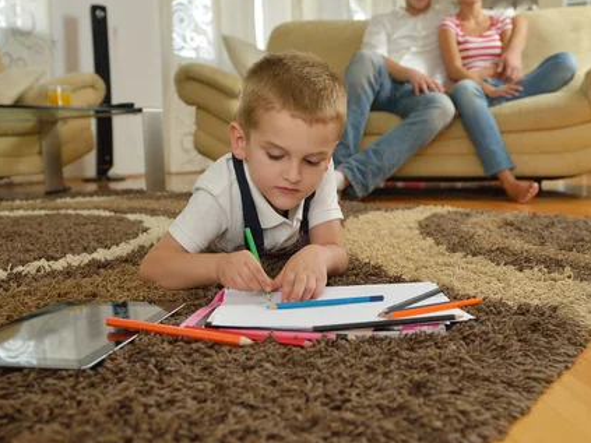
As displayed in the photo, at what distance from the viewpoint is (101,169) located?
3719 millimetres

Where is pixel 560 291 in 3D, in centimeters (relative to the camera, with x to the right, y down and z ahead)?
(40, 11, 88)

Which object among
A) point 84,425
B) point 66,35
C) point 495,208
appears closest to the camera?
point 84,425

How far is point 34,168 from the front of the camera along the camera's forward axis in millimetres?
2907

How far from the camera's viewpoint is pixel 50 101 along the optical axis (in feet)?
8.73

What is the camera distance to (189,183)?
11.2 ft

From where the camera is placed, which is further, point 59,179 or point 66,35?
point 66,35

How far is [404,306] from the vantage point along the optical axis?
720 mm

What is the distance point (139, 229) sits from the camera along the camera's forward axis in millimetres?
1547

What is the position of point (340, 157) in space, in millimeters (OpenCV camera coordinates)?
(168, -240, 2219)

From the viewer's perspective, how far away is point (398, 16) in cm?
264

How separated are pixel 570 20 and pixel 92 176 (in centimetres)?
288

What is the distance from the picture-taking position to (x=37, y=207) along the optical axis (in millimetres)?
2113

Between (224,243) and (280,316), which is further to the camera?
(224,243)

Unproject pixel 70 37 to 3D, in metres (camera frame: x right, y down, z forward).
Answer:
(-1.34, -1.11, 3.71)

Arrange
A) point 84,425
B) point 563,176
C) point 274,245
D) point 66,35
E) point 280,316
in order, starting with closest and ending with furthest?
point 84,425
point 280,316
point 274,245
point 563,176
point 66,35

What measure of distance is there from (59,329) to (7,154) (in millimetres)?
2366

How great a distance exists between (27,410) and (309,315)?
31cm

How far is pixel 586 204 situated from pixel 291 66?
1.55 m

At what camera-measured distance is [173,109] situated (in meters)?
4.15

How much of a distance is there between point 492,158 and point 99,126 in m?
2.48

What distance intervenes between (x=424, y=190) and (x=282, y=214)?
70.9 inches

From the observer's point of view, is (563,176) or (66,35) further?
(66,35)
